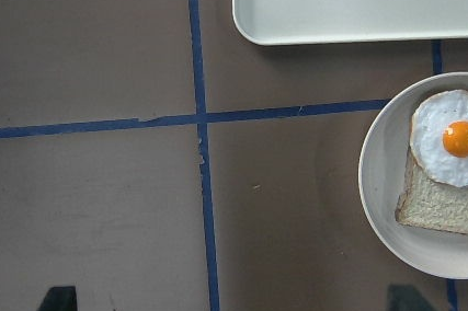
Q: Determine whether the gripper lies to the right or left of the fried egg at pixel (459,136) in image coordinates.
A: left
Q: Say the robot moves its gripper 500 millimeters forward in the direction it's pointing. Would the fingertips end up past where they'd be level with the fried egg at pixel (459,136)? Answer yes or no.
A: yes
